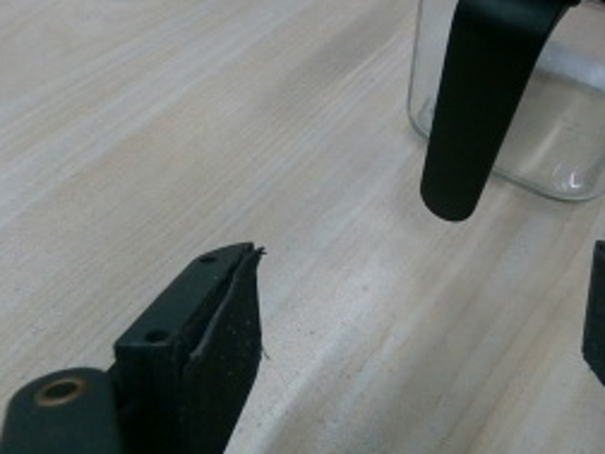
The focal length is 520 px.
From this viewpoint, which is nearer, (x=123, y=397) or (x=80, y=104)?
(x=123, y=397)

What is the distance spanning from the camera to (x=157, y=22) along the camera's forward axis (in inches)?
8.82

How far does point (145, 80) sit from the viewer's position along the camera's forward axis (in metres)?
0.204

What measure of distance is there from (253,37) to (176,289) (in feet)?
0.524

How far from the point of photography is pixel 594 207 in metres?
0.157

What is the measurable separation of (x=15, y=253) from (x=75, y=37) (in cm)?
10.0

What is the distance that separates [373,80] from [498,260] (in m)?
0.087

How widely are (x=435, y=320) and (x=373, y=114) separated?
0.082 metres

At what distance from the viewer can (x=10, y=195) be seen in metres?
0.176

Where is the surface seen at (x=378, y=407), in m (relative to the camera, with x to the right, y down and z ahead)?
(0.019, 0.045, 0.128)

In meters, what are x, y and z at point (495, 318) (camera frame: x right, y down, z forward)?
(0.054, 0.026, 0.139)

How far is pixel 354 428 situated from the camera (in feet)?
0.414

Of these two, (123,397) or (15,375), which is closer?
(123,397)

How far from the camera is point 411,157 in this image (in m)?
0.175

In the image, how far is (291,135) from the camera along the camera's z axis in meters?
0.184

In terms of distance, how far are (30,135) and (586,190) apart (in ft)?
0.606

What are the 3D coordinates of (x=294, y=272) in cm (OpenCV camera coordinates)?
(-0.2, 1.3, 15.3)

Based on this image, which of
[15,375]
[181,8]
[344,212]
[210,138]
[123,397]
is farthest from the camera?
[181,8]

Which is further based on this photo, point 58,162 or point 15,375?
point 58,162

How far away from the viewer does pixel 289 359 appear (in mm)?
138

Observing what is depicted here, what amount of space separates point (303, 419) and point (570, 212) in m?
0.104

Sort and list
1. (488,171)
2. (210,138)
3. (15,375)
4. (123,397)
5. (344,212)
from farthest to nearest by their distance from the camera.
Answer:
(210,138)
(344,212)
(15,375)
(488,171)
(123,397)

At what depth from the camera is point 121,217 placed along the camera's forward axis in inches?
6.63
